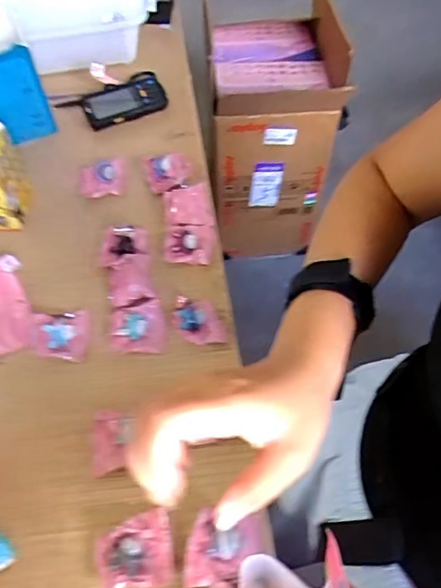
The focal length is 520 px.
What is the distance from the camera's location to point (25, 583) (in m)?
0.55

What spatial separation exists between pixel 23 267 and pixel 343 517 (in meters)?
0.55

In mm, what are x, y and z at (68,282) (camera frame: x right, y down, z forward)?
(-226, -18, 773)

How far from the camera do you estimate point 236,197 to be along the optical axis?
144.1 centimetres

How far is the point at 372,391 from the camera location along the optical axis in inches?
19.67

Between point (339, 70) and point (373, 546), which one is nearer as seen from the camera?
point (373, 546)

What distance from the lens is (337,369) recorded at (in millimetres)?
312

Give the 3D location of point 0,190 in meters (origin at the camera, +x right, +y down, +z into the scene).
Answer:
(-0.318, -0.150, 0.752)

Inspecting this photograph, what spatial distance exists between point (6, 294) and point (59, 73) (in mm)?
529

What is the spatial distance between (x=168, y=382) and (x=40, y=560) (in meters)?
0.24

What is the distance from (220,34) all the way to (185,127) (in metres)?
0.61

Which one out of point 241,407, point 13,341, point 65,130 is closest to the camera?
point 241,407

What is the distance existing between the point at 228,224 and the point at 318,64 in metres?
0.48

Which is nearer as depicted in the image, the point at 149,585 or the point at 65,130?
the point at 149,585

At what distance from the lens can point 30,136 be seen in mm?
929

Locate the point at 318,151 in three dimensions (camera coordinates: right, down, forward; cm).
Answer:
(25.3, -36.8, 134.0)

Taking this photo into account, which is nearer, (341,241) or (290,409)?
(290,409)

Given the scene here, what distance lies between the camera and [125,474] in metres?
0.61

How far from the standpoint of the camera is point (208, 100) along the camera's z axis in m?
1.18

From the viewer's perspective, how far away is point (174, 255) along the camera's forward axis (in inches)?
30.35

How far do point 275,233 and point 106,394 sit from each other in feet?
3.30

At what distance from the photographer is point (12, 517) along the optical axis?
1.945 ft

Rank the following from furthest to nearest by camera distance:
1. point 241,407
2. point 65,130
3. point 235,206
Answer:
point 235,206 > point 65,130 > point 241,407
